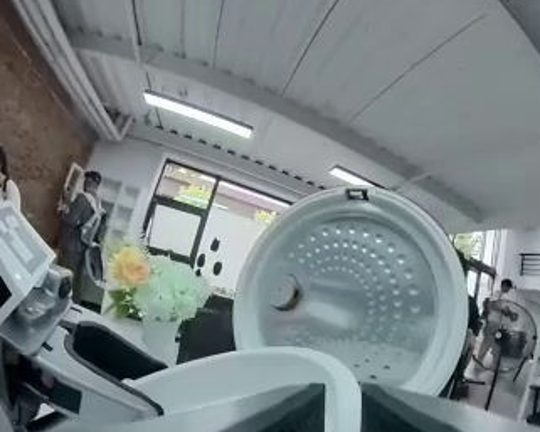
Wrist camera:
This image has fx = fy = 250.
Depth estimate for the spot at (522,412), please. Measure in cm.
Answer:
113.1 cm.
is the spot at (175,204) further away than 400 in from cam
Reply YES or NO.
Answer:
NO.
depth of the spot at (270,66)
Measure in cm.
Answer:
222.7 cm.
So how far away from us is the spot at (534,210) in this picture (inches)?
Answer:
86.4 in.
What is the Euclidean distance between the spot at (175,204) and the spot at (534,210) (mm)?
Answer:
5349 mm.
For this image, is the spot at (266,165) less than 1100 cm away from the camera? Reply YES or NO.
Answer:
YES.
